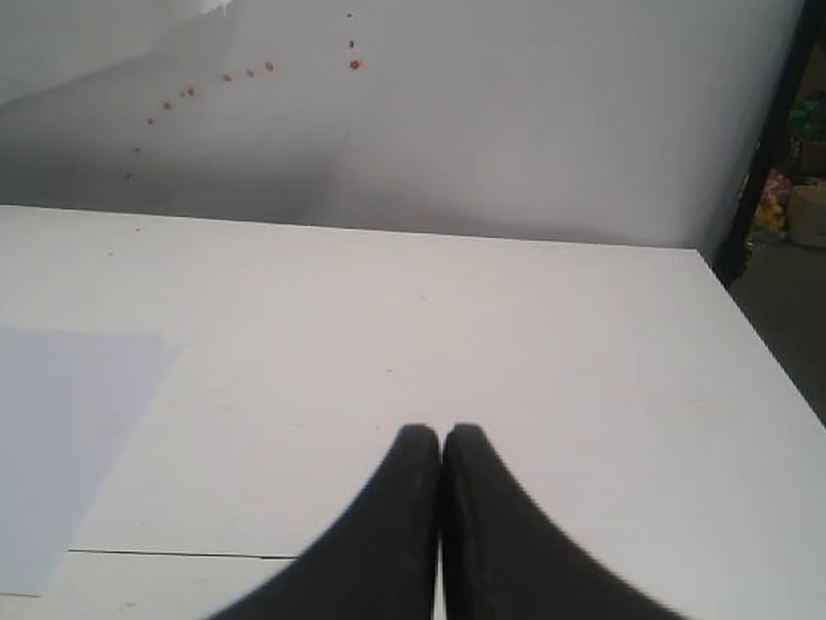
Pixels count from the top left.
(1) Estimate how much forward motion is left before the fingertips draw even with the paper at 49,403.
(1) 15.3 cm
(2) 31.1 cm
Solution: 2
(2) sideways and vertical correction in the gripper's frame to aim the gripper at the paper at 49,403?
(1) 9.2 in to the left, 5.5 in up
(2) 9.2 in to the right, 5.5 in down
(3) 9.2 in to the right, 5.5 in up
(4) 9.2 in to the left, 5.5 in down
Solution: 4
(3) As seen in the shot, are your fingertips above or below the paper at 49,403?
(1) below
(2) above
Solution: 1
